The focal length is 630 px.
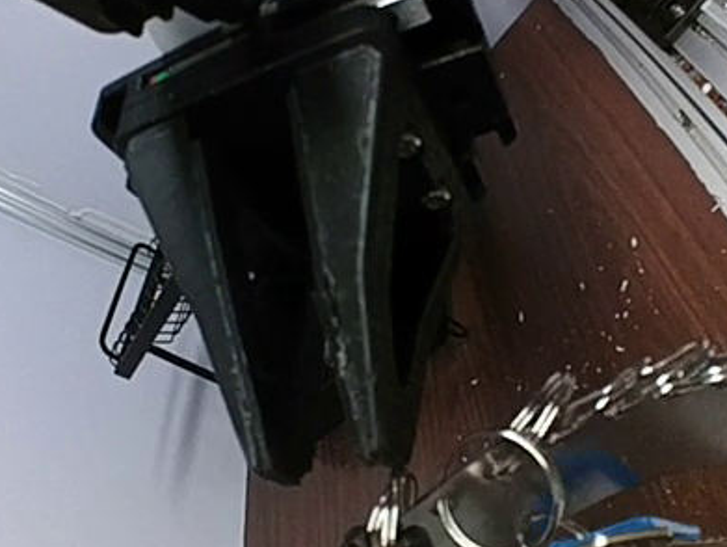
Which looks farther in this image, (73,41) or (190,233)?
(73,41)

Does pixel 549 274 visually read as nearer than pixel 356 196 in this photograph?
No

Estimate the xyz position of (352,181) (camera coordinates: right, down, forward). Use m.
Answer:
(-0.002, -0.017, 0.116)

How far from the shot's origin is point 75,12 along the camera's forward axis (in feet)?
0.32

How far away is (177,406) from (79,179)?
14.98 inches

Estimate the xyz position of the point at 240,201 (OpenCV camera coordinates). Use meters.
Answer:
(-0.027, -0.016, 0.137)

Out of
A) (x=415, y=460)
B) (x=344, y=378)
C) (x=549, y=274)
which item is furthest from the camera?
(x=415, y=460)

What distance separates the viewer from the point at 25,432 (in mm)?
707

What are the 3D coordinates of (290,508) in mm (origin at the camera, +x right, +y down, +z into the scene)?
(-86, 280, 706)

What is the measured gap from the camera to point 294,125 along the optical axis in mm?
122

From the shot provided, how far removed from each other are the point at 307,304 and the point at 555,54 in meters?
0.54

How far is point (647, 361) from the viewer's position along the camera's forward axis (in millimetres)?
372

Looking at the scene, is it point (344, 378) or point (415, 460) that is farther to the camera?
point (415, 460)

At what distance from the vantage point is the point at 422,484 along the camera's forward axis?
1.713 ft

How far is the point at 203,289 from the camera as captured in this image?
122mm

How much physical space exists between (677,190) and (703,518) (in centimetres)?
22.4

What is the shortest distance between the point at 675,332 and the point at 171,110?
0.34 meters

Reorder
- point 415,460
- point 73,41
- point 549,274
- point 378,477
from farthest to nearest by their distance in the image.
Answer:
point 73,41, point 378,477, point 415,460, point 549,274

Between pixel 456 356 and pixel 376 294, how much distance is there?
0.45 m

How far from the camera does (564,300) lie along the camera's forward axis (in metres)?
0.46

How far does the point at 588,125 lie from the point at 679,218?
6.09 inches

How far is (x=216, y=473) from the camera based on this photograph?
83.7cm

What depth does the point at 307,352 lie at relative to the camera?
5.60 inches
